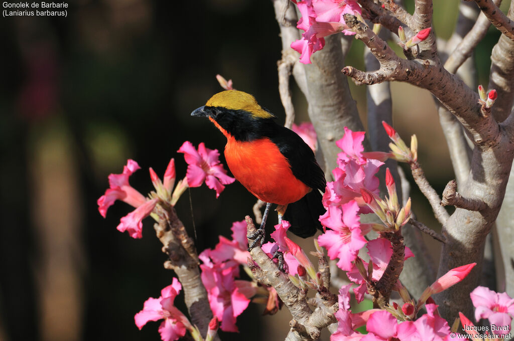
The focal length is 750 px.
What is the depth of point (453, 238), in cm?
47.5
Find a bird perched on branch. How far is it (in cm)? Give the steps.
Location: (268, 159)
Edge pixels: (217, 94), (320, 227)
Span in the image = √((320 - 217)² + (227 - 94)²) = 168 px
Real span ≈ 11.5 cm
Distance = focal length · real span / span in the image = 750 · 11.5 / 168 = 51.3 cm
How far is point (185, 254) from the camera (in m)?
0.527
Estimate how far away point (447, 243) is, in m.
0.476
